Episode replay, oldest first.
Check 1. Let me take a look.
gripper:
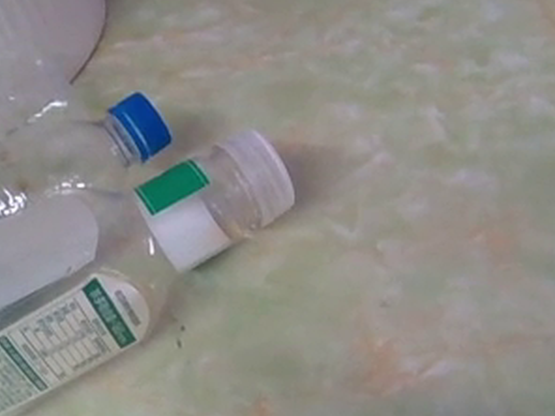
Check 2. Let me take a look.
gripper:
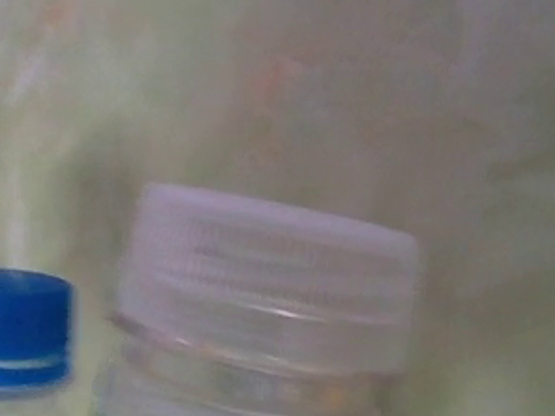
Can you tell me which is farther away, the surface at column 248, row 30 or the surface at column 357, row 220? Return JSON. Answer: {"value": "surface at column 248, row 30"}
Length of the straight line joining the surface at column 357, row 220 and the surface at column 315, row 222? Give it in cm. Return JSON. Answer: {"value_cm": 3.6}
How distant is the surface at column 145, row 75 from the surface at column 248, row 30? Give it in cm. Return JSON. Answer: {"value_cm": 3.2}
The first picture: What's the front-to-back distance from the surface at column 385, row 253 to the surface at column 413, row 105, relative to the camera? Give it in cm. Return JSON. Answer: {"value_cm": 5.5}
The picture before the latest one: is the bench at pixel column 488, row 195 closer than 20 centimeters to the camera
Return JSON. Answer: {"value": false}
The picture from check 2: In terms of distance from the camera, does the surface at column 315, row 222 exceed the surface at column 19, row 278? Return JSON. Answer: {"value": false}
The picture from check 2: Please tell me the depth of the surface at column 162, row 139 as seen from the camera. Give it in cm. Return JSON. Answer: {"value_cm": 16.0}
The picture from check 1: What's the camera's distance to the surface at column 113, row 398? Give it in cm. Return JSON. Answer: {"value_cm": 29.3}
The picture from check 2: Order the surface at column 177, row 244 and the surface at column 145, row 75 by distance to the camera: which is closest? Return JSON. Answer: {"value": "surface at column 177, row 244"}
